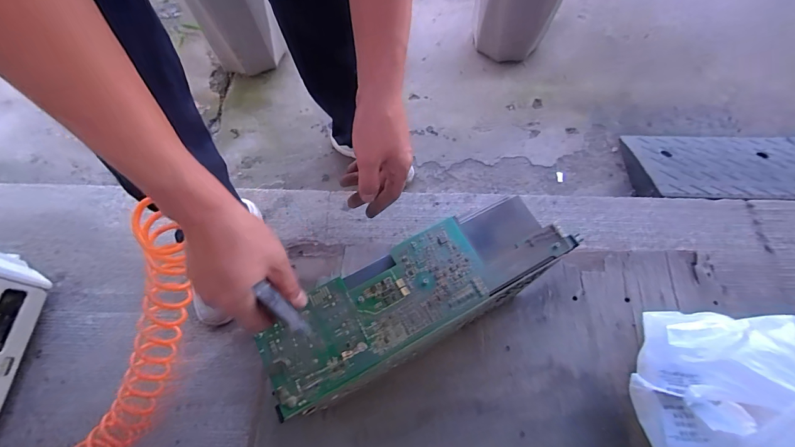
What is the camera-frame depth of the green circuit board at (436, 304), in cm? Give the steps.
Edge pixels: (276, 411), (575, 236)
Physical span across the line of sight ≈ 42.0 cm
Apparent span = √((575 - 276)² + (411 - 236)²) = 346 px
Focal length ≈ 360 px
Distance from the camera = focal length × physical span / apparent span = 360 × 42.0 / 346 = 43.7 cm
